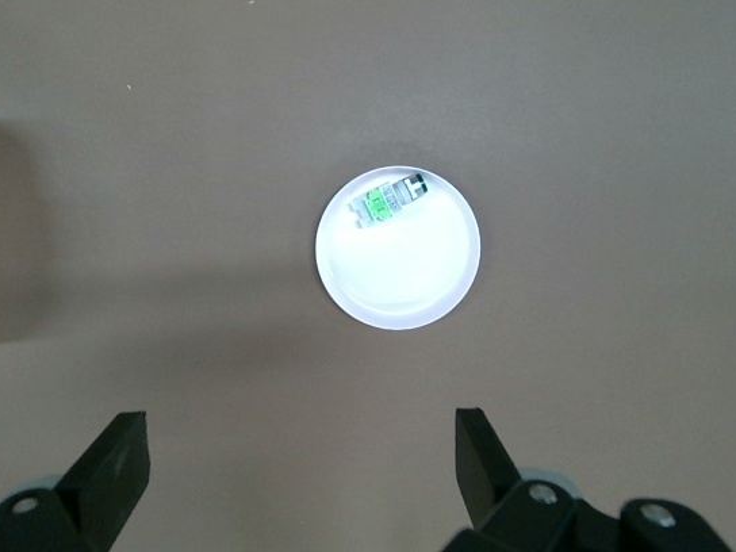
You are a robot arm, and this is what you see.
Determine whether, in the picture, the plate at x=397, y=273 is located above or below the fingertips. above
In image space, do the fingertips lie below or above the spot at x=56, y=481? above
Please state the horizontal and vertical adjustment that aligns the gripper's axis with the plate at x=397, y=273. 0.085 m to the right and 0.042 m down
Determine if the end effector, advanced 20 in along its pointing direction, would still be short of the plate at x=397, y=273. no
